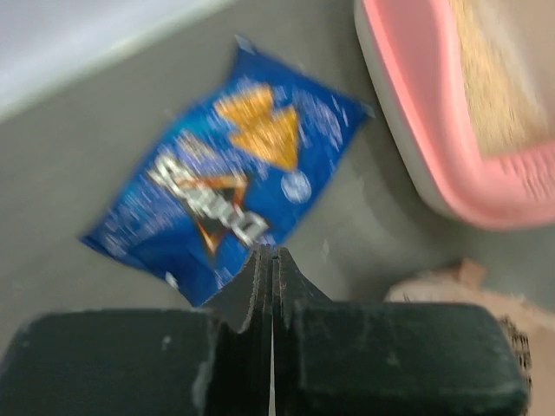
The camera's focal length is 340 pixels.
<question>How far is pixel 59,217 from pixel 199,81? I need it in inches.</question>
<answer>Looks like 8.7 inches.</answer>
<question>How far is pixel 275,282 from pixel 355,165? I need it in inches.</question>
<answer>Looks like 13.3 inches.</answer>
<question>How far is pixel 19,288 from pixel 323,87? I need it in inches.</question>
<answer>Looks like 15.4 inches.</answer>
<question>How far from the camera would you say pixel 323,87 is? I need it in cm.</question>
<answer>Its depth is about 39.2 centimetres.</answer>
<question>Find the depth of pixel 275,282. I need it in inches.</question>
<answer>Depth: 3.9 inches.</answer>
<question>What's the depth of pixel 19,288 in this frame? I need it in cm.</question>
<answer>It's about 34.8 centimetres away.</answer>
